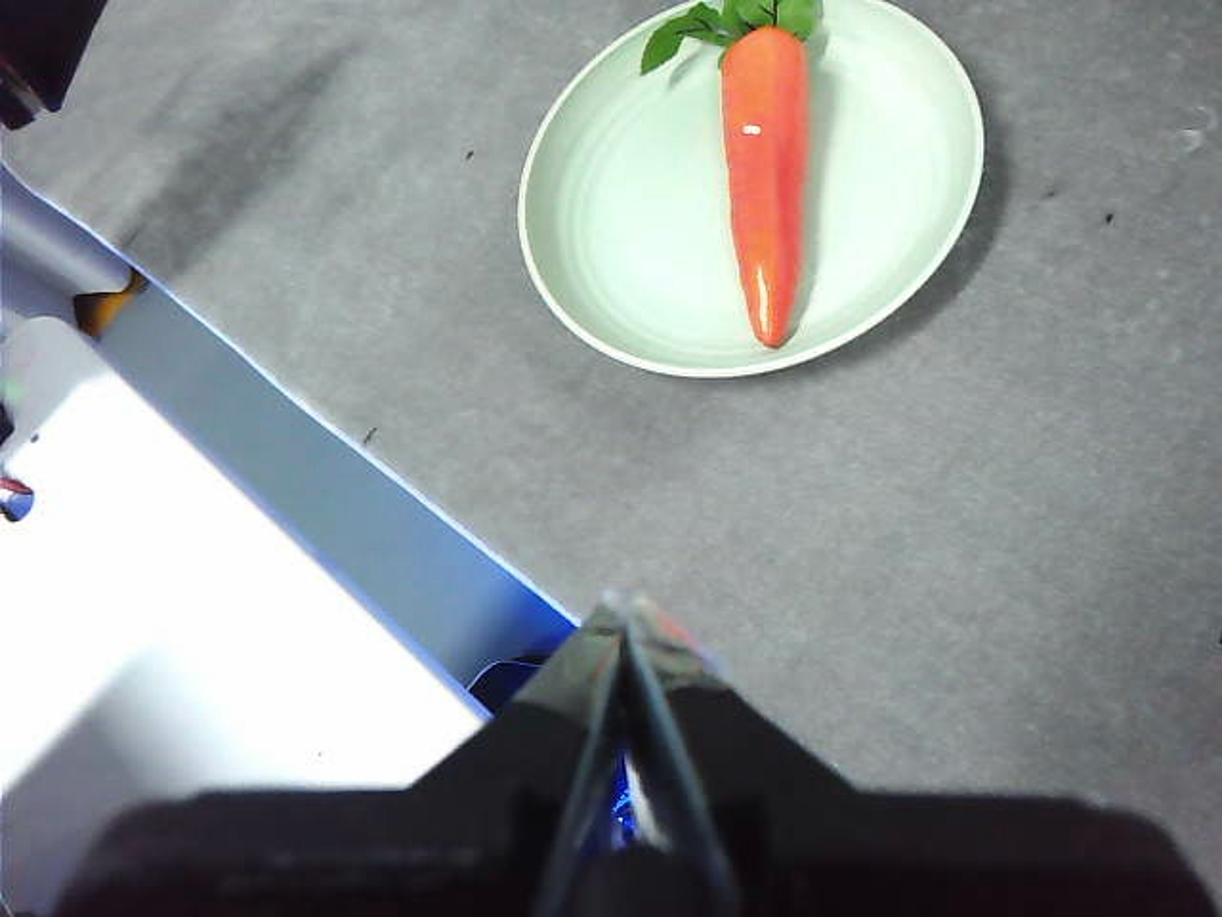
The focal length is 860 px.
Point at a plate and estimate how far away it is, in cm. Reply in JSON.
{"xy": [621, 195], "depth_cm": 41.0}
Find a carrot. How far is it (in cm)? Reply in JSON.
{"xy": [766, 113], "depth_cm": 35.9}
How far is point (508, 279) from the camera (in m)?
0.413
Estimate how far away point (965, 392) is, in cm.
33.3
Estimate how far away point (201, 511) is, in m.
0.427
